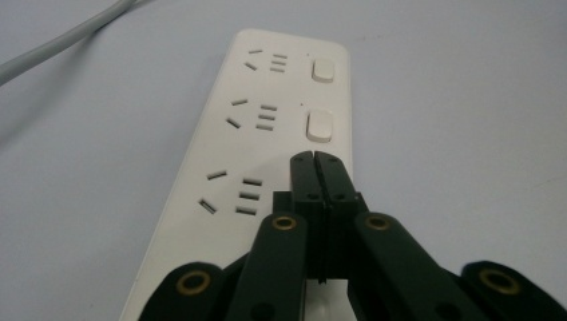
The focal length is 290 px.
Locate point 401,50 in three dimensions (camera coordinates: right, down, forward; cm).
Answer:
(9.6, -9.0, 23.6)

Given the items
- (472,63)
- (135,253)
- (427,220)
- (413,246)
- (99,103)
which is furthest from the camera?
(472,63)

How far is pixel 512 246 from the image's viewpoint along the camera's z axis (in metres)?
0.143

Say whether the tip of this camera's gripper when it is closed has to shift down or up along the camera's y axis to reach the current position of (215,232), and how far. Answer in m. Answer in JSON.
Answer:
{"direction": "down", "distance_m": 0.018}

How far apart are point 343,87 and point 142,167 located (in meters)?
0.113

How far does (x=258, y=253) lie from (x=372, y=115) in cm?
14.9

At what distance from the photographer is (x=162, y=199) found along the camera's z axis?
13.8 cm

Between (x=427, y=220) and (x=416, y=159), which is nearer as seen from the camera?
(x=427, y=220)

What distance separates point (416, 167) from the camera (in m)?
0.166

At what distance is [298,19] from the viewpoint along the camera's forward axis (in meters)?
0.246

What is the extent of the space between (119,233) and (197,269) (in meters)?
0.085

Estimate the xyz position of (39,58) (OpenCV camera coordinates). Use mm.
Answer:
(-133, -56, 157)

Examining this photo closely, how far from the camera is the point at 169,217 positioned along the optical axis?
10.4cm

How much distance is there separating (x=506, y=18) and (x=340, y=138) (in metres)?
0.285

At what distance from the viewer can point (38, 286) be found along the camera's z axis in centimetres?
11.2

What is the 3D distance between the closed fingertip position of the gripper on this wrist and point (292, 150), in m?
0.019

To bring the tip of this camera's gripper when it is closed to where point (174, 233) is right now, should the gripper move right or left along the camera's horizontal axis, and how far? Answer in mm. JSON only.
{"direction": "left", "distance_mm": 48}

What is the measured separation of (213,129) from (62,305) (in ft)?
0.292

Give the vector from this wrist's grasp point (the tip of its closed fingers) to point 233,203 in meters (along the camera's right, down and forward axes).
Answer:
(-0.029, 0.009, -0.004)

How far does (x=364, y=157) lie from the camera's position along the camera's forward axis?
166mm

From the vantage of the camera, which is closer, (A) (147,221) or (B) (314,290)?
(B) (314,290)

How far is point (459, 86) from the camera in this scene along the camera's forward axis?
0.707 ft

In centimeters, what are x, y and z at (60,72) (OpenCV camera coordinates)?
(-13.9, -5.5, 18.0)

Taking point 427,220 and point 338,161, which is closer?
point 338,161

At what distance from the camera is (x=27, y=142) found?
0.487ft

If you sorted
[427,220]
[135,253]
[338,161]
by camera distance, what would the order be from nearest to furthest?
[338,161]
[135,253]
[427,220]

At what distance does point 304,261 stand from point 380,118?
0.147 m
